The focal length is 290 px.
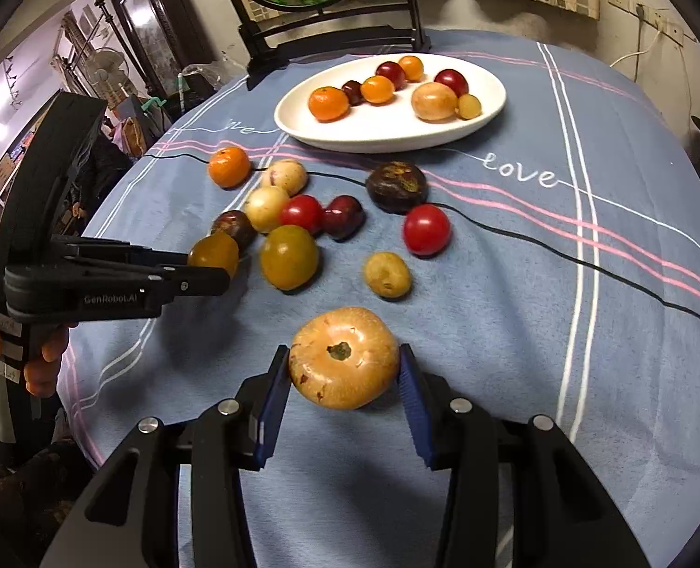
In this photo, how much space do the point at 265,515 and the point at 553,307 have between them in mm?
205

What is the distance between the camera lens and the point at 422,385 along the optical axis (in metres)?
0.09

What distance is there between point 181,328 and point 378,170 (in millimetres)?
196

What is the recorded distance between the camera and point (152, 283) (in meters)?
0.10

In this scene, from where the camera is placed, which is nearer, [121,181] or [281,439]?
[281,439]

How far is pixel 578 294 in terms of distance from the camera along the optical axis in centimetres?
13.4

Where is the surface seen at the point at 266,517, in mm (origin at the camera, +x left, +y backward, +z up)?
(47, -117, -133)

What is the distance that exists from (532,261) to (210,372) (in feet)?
0.73

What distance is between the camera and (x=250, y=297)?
19.6 centimetres

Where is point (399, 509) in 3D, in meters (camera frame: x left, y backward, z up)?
(-0.025, -0.109, -0.114)

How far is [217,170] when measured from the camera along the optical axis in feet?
0.84

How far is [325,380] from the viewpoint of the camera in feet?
0.34

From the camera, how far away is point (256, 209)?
7.92 inches

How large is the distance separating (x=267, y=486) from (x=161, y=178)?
0.42 meters

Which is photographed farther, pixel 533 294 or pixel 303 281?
pixel 303 281

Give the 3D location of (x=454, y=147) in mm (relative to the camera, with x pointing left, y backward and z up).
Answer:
(-93, -220, 120)

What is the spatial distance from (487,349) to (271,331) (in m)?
0.13

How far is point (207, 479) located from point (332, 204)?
0.576 ft

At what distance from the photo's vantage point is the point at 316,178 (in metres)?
0.24

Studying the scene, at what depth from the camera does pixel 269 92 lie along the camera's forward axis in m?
0.40

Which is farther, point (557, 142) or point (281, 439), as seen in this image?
point (557, 142)

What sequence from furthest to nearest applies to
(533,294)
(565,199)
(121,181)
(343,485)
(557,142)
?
1. (121,181)
2. (557,142)
3. (565,199)
4. (533,294)
5. (343,485)

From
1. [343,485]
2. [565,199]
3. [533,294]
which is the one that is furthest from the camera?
[565,199]
